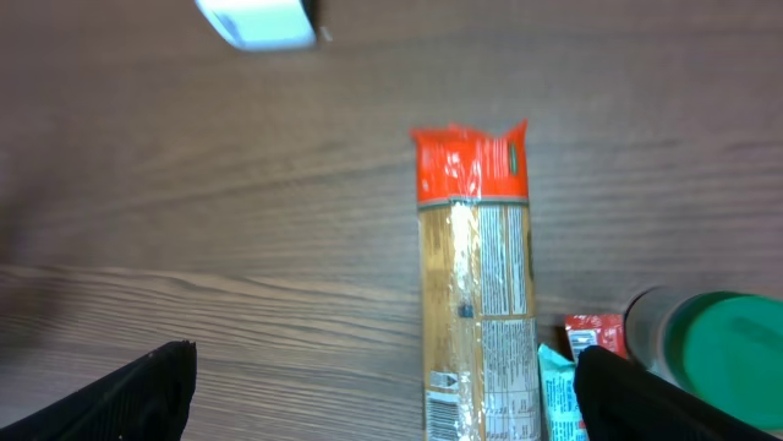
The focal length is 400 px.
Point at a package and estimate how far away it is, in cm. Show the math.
Position in the image: (482, 408)
Endpoints: (422, 285), (531, 281)
Apparent span = √((531 - 422)² + (285 - 281)²) = 109 px
Real span ≈ 7.7 cm
Depth = focal length · real span / apparent span = 400 · 7.7 / 109 = 28.3 cm
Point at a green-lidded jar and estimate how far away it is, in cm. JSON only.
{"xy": [702, 336], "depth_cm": 20.4}
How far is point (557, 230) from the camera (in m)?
0.30
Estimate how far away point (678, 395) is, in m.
0.07
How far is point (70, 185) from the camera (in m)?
0.40
